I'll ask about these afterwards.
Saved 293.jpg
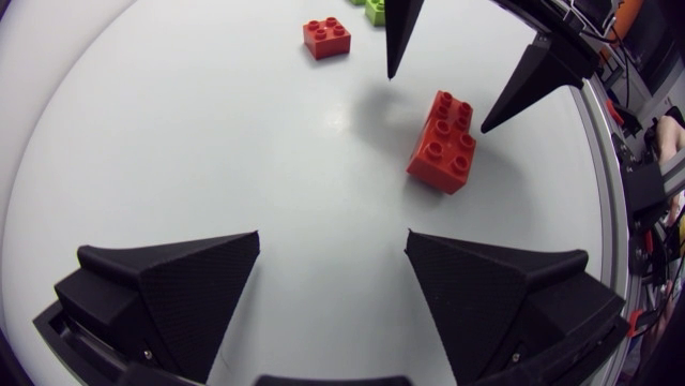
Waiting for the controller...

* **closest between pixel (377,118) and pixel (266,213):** pixel (266,213)
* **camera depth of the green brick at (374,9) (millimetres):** 195
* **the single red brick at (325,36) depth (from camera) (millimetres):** 170
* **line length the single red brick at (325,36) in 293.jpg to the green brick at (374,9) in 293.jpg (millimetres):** 74
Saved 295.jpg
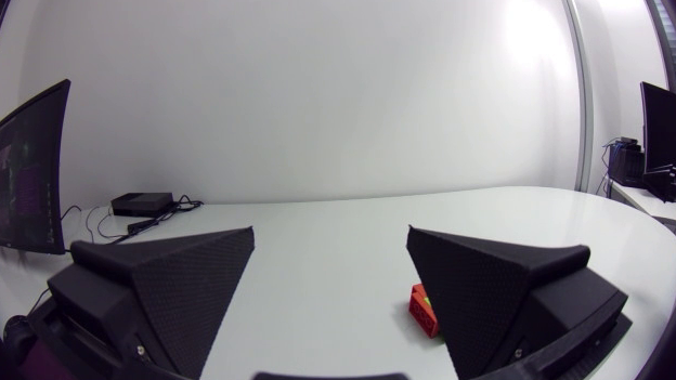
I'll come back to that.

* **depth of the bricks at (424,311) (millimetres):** 267
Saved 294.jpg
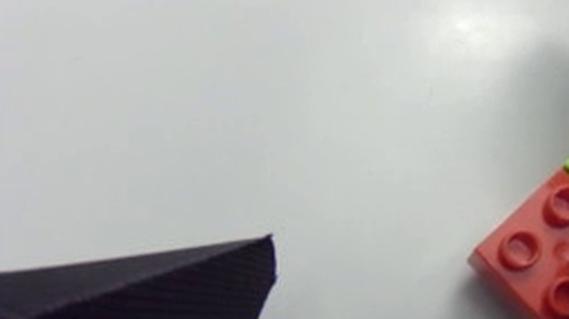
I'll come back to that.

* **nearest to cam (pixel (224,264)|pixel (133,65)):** pixel (224,264)
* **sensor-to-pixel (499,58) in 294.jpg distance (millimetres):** 155
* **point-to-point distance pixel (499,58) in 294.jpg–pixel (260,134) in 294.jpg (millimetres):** 84
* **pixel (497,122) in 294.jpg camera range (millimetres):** 147
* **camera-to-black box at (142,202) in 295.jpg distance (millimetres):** 609
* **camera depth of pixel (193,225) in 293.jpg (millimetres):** 128
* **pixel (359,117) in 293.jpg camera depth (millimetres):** 161
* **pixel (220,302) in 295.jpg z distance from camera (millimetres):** 75
